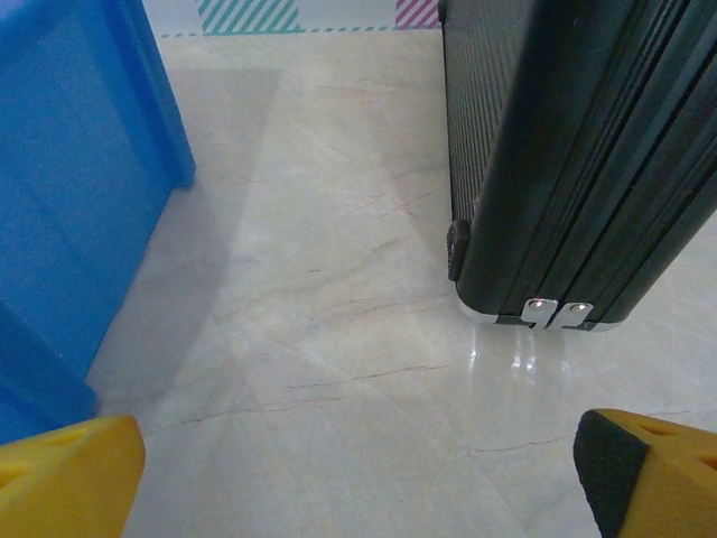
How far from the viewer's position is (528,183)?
11.6 cm

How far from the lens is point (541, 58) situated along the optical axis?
0.323ft

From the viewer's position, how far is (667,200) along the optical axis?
11.7 cm

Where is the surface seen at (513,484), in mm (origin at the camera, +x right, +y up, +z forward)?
(54, -73, 148)

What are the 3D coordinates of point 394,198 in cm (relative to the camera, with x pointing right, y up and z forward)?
(2.3, 3.9, 24.0)

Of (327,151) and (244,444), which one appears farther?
(327,151)

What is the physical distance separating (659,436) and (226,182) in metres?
0.229

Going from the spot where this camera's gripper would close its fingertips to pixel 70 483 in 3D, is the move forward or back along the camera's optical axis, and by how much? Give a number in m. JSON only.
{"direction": "back", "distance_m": 0.022}

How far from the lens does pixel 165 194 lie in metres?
0.233

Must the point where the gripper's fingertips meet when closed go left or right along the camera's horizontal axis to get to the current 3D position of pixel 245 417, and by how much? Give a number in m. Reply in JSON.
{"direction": "left", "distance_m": 0.042}

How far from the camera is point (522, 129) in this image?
11.0 cm

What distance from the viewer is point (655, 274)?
140 mm

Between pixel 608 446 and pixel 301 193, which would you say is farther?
pixel 301 193

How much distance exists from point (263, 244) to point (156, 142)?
75 mm

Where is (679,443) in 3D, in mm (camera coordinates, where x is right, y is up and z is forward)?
(55, -29, 73)

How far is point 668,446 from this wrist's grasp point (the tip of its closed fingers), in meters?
0.055

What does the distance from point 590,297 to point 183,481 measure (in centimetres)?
15.3

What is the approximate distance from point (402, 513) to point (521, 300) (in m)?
0.083

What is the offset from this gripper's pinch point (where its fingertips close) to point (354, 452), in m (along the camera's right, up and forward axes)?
(-0.001, -0.029, 0.063)

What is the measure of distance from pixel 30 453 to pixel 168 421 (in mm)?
95

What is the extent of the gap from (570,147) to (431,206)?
13.0cm

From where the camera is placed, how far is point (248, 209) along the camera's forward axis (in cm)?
23.6

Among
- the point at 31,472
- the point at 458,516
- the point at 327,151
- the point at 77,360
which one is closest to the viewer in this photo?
the point at 31,472

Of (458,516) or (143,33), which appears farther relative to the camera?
(143,33)

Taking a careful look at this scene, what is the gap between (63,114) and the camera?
0.149m

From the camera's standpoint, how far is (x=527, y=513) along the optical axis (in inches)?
5.60

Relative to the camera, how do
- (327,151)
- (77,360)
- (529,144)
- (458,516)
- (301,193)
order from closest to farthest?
(529,144), (458,516), (77,360), (301,193), (327,151)
